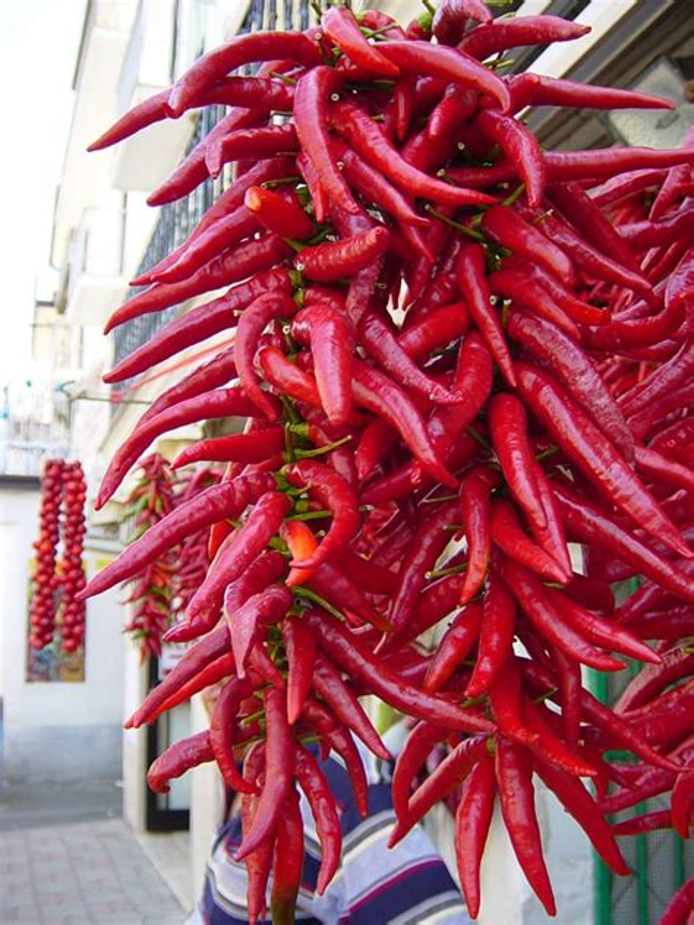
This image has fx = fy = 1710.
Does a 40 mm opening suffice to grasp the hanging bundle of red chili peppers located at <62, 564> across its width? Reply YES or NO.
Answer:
NO
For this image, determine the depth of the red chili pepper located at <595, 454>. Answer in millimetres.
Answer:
899 mm
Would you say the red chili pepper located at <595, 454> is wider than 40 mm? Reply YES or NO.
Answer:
NO
